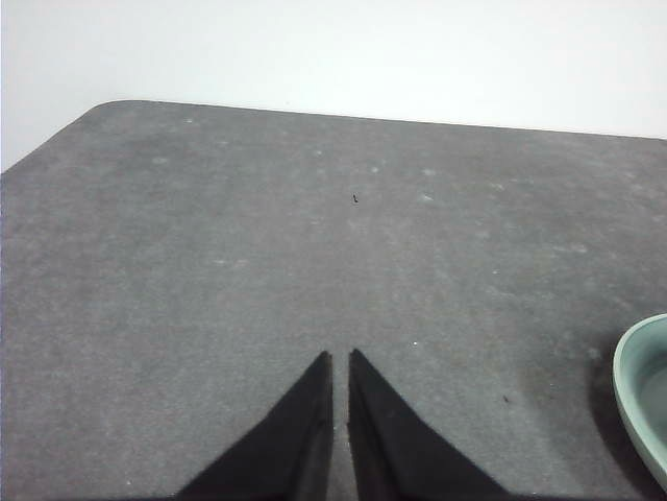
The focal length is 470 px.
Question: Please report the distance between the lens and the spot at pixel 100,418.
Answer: 24.0cm

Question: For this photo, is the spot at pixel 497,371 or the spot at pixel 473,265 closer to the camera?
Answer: the spot at pixel 497,371

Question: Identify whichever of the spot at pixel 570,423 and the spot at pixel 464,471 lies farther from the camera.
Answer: the spot at pixel 570,423

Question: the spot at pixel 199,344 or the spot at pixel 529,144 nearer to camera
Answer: the spot at pixel 199,344

